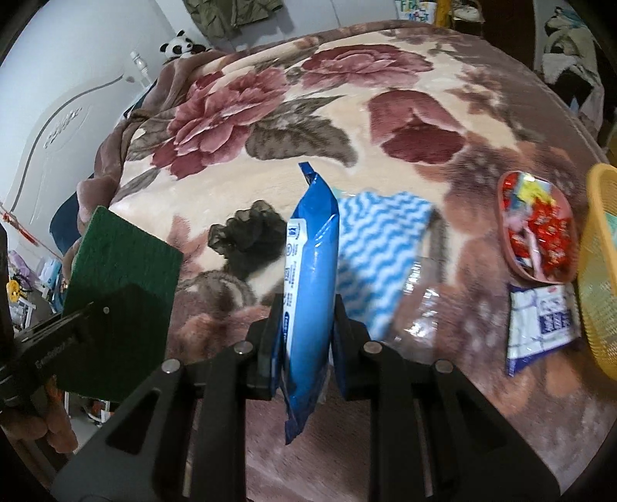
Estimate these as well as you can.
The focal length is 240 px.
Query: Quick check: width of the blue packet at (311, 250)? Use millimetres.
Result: 20 millimetres
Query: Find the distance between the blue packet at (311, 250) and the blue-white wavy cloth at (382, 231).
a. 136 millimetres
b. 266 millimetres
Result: a
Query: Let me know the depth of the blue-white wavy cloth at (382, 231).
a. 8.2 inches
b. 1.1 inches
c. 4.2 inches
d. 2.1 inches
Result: a
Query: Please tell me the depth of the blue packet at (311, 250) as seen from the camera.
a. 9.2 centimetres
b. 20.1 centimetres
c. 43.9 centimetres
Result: a
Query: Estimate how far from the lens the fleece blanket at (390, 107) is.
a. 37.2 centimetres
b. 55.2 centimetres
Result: a
